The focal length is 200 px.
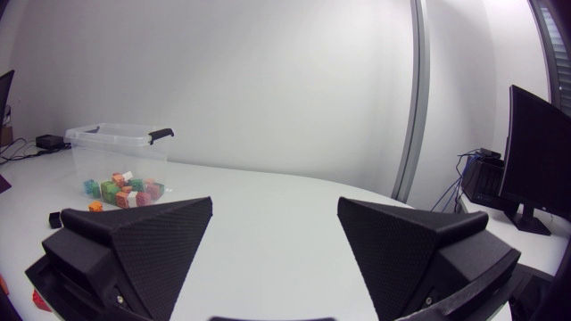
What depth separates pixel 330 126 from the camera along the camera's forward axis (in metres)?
0.809

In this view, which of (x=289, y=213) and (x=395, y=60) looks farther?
(x=395, y=60)

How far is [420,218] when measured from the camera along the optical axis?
50 millimetres

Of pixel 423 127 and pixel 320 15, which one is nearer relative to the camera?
pixel 423 127

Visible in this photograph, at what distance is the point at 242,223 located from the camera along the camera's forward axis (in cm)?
42.5

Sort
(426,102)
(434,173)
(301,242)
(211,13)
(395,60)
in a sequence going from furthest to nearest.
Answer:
1. (434,173)
2. (395,60)
3. (211,13)
4. (426,102)
5. (301,242)

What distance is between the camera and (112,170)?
1.111 ft

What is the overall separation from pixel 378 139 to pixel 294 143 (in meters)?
0.391

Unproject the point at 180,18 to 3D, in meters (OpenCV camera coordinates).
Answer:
(-0.408, -0.557, 0.651)

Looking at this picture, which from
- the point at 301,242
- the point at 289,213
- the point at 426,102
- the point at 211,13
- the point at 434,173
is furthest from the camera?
the point at 434,173

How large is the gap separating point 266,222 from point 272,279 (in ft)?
0.580

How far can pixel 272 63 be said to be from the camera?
0.736m

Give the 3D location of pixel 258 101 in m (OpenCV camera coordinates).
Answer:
(-0.074, -0.189, 0.763)

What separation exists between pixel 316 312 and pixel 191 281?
7.27 inches

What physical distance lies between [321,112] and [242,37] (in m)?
0.438

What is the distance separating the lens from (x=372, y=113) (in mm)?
812

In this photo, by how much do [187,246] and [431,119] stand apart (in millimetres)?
1132

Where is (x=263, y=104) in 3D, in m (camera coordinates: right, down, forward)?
(-0.053, -0.175, 0.768)

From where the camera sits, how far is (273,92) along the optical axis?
76.1 centimetres

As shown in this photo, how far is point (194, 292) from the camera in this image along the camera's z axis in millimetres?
216

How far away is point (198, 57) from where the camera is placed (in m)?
0.703

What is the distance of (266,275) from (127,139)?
0.349 meters

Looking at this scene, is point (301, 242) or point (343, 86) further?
point (343, 86)
